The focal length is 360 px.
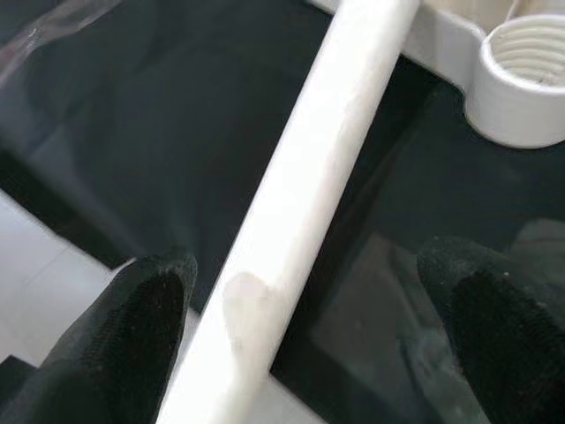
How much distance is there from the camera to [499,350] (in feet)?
0.230

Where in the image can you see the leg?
[291,221]

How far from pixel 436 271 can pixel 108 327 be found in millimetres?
74

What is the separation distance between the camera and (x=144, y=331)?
0.072 metres

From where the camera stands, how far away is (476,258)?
0.079 m

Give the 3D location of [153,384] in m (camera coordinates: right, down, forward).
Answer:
(-0.028, 0.036, 0.075)

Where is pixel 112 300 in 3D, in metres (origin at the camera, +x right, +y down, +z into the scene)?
(-0.035, 0.017, 0.072)

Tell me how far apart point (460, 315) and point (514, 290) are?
0.017 meters

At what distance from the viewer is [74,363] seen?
5.8cm

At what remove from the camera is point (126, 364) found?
6.5cm

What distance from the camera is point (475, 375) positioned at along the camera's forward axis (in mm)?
79

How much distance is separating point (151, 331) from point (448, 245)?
0.073 metres

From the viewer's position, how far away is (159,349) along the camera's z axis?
7.8cm

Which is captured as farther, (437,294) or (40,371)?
(437,294)

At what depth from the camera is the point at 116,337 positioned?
6.3cm
